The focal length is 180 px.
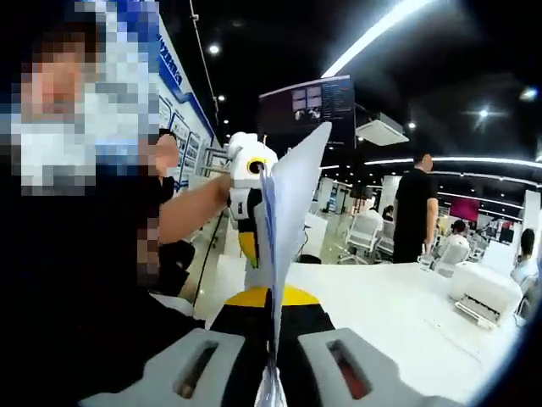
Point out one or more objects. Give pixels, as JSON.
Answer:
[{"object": "long light strip", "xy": [371, 35]}]

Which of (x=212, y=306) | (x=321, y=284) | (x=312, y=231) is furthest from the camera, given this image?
(x=312, y=231)

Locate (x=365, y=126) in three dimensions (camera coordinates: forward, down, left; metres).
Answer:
(2.665, -1.436, -1.688)

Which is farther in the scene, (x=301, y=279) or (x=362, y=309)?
(x=301, y=279)

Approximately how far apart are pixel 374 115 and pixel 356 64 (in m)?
1.04

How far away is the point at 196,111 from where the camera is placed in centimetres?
312.6

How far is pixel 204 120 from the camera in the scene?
377.8 cm

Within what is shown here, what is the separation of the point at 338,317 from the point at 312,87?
3.046 feet

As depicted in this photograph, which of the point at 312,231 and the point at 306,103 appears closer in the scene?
the point at 306,103

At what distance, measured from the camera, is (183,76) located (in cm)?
200.7

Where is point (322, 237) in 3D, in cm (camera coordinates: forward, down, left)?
(210.1, 38.3, -61.8)

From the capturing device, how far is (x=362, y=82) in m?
1.95

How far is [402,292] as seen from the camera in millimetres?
473

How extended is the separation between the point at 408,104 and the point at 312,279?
3137mm

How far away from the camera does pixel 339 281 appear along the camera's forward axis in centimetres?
55.4

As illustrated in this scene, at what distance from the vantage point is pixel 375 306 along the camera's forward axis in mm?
397

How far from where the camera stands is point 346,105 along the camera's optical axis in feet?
2.09

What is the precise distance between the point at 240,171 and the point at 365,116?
3297 mm
